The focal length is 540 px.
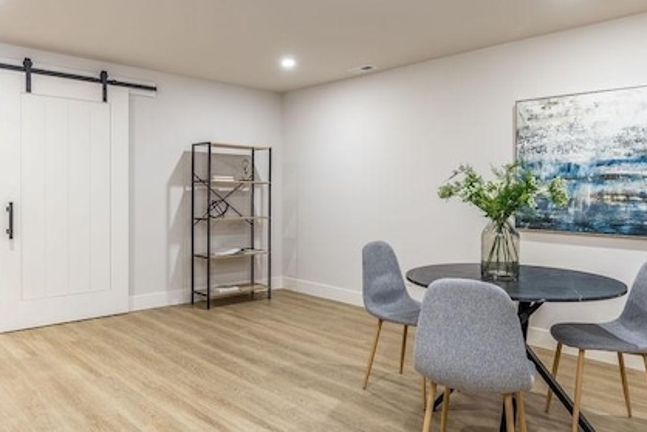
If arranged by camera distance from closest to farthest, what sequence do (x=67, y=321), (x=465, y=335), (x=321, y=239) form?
(x=465, y=335) → (x=67, y=321) → (x=321, y=239)

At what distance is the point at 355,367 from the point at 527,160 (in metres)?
2.13

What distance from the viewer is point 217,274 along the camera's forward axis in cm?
604

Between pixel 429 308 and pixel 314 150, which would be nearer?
pixel 429 308

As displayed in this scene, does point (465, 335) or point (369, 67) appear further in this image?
point (369, 67)

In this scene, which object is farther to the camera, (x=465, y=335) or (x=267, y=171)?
(x=267, y=171)

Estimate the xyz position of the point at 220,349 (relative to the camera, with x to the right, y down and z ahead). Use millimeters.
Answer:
(-810, 1043, 4118)

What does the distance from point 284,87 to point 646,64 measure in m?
3.68

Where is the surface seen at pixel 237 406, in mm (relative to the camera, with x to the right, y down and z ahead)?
(-498, 1097, 3024)

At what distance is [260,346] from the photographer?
13.9 feet

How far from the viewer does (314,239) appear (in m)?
6.30

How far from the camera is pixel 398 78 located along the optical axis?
5.42 m

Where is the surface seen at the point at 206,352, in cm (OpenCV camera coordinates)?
(-90, 105, 403)

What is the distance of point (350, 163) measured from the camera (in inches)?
232

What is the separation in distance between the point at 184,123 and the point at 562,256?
385 cm

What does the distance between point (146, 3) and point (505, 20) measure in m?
2.50

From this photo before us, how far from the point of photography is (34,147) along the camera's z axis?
4.53 m

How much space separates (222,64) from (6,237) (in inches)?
98.0

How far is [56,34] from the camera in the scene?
414cm

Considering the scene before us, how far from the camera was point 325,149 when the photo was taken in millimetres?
6149

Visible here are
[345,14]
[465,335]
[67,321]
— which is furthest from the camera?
[67,321]

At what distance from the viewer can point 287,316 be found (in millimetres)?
5223

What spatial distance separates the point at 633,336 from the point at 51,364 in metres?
3.60
